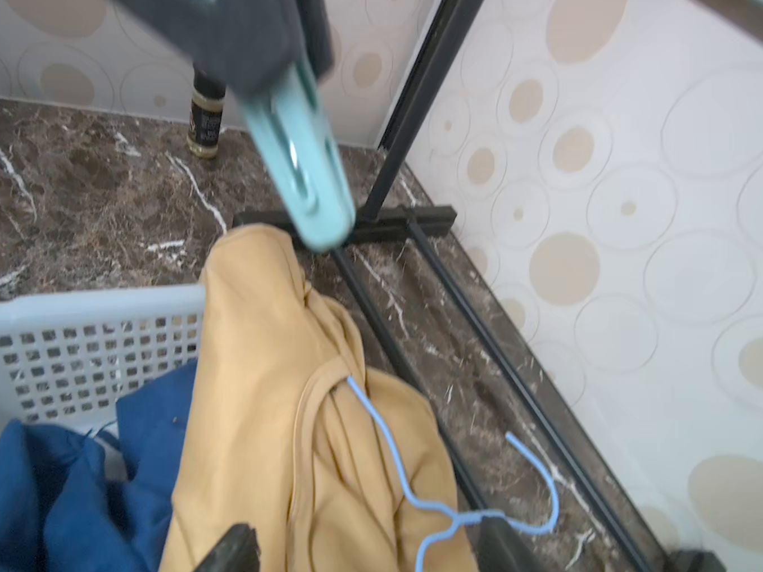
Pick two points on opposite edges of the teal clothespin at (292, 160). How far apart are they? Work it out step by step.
Physical span ~ 1.7 cm
Edges: (268, 169), (336, 146)
Span in the image = sqrt((336 - 268)**2 + (169 - 146)**2) = 72 px
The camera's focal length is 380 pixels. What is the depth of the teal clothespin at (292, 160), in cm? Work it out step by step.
Depth = focal length * physical span / span in the image = 380 * 1.7 / 72 = 9.0 cm
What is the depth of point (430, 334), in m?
0.51
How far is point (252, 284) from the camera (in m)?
0.26
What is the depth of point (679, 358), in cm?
47.0
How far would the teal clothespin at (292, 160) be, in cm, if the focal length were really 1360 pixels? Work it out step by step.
Depth = focal length * physical span / span in the image = 1360 * 1.7 / 72 = 32.1 cm
